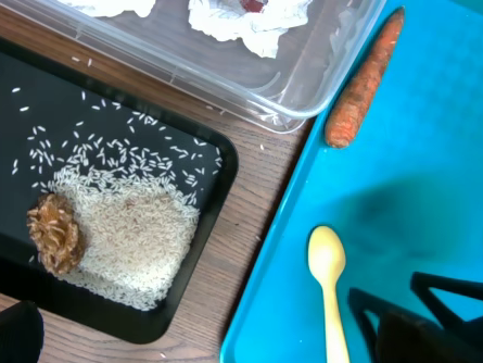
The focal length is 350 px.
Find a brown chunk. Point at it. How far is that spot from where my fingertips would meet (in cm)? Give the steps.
Where the fingertips would meet: pixel (207, 321), depth ≈ 9.5 cm
Brown chunk: pixel (56, 233), depth ≈ 29.3 cm
Ahead = object depth − fingertip depth = 29.3 − 9.5 = 19.8 cm
Right of the fingertips ≈ -12.8 cm
Down from the fingertips ≈ -0.3 cm
Total distance = √(ahead² + right² + down²) = √(19.8² + (-12.8)² + (-0.3)²) = 23.6 cm
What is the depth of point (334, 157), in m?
0.312
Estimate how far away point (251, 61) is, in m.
0.293
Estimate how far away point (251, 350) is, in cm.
33.8
